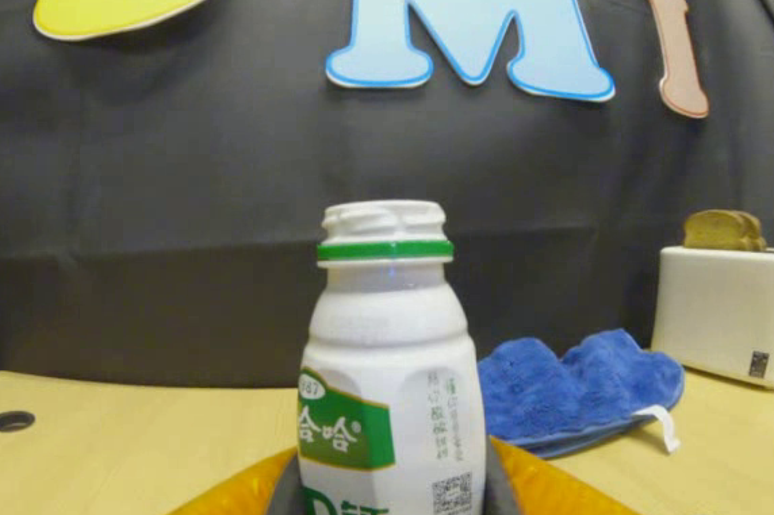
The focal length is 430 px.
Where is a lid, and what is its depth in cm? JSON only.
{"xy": [379, 229], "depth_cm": 11.3}
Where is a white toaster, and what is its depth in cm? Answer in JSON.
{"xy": [740, 296], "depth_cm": 38.6}
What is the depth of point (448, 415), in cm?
10.8
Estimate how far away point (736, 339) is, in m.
0.386
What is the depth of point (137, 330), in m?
0.444
